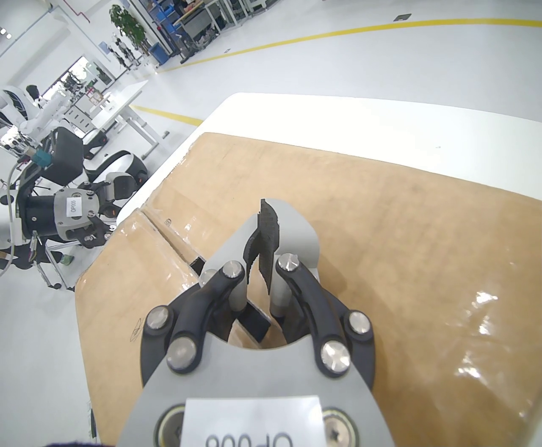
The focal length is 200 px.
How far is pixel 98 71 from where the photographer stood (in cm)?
468.5

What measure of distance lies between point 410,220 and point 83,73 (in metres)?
7.225

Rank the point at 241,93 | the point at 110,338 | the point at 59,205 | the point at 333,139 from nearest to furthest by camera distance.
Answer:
the point at 110,338 → the point at 59,205 → the point at 333,139 → the point at 241,93

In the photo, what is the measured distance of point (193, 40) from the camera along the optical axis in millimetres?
3857

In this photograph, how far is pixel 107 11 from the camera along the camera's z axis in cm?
418.0

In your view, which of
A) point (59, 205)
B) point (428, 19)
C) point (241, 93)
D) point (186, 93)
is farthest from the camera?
point (186, 93)

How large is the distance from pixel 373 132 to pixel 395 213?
0.978 feet

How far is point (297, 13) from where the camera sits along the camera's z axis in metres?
2.577

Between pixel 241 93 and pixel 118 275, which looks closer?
pixel 118 275

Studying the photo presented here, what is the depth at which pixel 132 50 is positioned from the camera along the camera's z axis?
15.302 ft

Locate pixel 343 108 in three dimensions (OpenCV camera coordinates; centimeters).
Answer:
(15.6, -21.5, 39.8)

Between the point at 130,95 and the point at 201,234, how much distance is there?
2.040 metres

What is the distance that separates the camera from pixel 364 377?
0.055 m

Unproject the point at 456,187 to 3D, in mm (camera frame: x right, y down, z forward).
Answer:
(89, -13, 89)

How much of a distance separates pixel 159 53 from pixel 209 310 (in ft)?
20.853

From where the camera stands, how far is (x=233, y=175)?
173 millimetres

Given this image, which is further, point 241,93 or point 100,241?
point 241,93

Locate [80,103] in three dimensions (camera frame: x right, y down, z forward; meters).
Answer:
(-2.952, -1.801, 3.019)

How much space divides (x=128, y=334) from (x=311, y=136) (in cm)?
40.4

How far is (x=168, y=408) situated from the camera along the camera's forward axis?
0.151ft

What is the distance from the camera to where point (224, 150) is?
200 mm

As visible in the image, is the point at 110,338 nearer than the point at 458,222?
No

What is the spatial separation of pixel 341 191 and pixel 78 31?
734.6 cm
